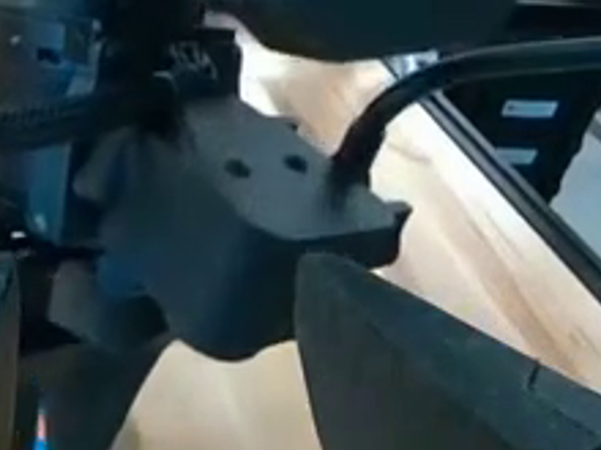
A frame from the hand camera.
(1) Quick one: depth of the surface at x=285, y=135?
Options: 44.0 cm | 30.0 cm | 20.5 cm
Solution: 20.5 cm
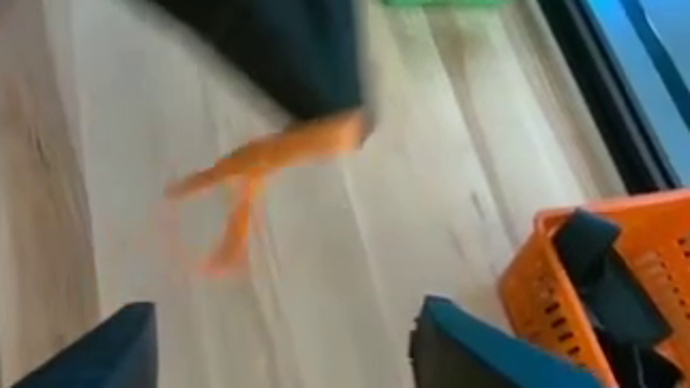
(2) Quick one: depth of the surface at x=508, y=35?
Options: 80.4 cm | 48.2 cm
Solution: 48.2 cm
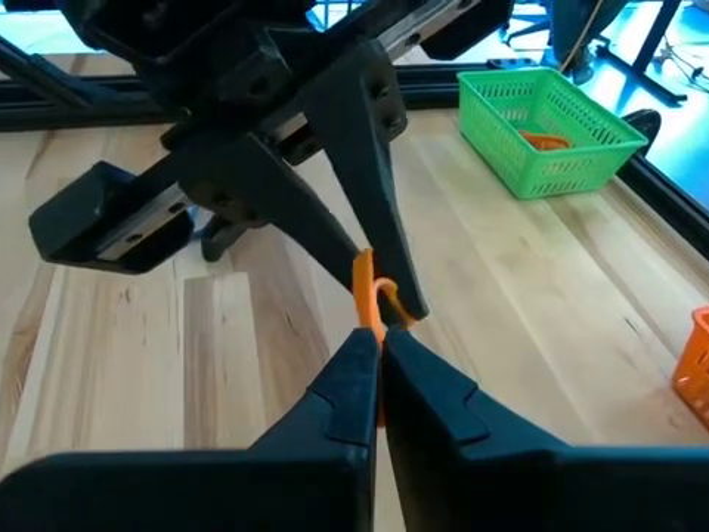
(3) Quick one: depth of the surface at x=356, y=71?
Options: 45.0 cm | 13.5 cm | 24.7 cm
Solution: 13.5 cm
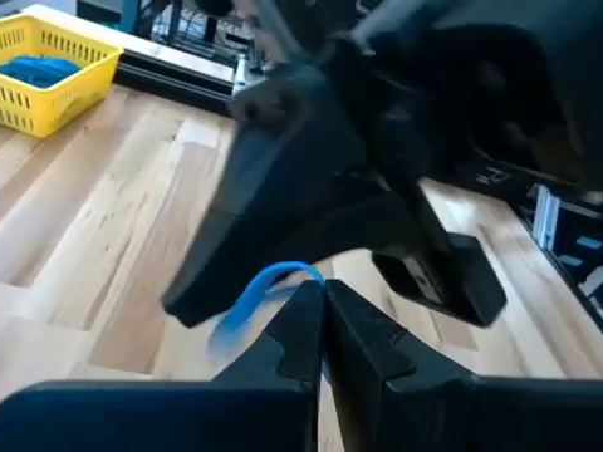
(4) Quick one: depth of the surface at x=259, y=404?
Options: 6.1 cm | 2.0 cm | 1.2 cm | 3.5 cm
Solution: 3.5 cm
